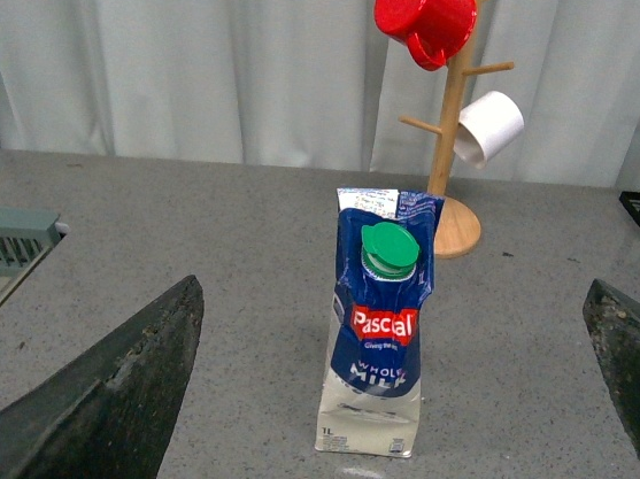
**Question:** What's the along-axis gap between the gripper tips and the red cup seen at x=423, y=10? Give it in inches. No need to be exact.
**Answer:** 13 in

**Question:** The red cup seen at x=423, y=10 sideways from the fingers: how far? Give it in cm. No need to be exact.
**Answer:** right by 5 cm

